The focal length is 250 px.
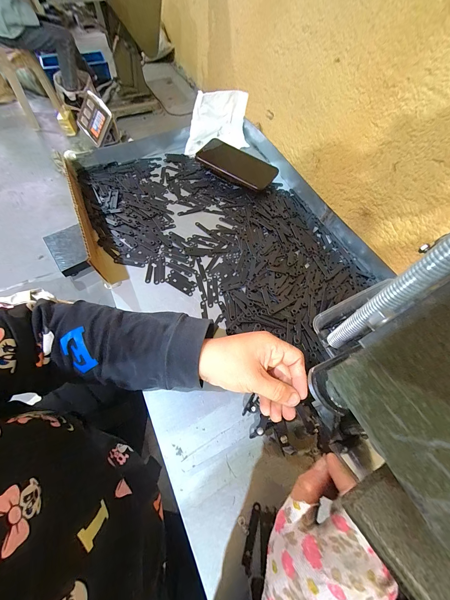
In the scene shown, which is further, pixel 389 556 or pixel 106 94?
pixel 106 94

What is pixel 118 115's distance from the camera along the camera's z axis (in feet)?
6.895

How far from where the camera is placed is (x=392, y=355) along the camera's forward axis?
6.9 cm

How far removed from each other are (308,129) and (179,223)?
1477mm

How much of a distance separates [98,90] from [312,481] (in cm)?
292.8

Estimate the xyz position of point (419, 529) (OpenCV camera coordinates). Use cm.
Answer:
(9.5, 11.2, 12.0)

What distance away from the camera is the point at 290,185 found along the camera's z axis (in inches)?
20.22

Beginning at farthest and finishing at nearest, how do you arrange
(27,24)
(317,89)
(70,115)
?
(70,115) → (27,24) → (317,89)

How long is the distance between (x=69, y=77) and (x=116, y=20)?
1.834 ft

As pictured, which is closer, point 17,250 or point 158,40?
point 17,250

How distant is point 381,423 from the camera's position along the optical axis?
8.5 cm

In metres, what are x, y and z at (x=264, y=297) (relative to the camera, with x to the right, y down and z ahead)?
(0.060, -0.004, 0.374)

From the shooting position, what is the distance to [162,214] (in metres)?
0.465

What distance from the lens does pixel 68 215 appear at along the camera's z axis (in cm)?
153.4

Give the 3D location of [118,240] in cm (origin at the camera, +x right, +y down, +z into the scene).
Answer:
(-18.5, -10.4, 42.9)

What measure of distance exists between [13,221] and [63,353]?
174.5cm

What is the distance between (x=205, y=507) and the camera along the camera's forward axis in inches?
10.24

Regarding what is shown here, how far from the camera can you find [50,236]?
4.581 ft

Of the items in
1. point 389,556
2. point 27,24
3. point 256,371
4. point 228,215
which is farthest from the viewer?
point 27,24

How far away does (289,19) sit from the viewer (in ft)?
4.163

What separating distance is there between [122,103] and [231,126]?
7.297 feet

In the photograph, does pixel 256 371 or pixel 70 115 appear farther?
pixel 70 115

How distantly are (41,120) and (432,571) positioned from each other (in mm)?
2999
